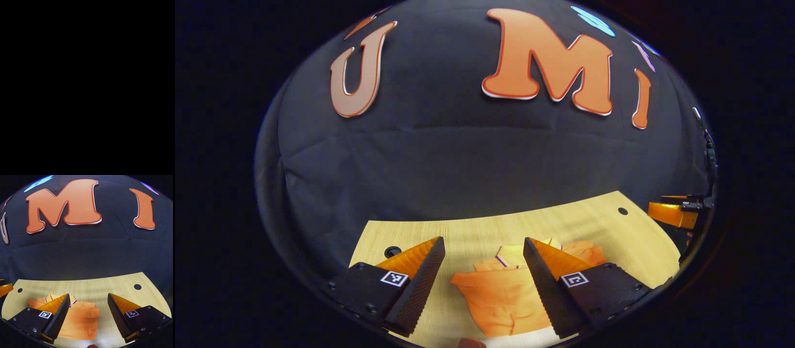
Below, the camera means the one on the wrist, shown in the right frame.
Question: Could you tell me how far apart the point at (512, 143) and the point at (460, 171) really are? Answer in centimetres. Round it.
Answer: My estimate is 15 centimetres.

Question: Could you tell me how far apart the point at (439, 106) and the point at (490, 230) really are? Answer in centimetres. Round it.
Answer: My estimate is 40 centimetres.

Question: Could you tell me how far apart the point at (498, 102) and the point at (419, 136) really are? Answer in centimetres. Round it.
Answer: My estimate is 19 centimetres.

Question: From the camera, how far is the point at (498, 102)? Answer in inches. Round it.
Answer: Roughly 12 inches.

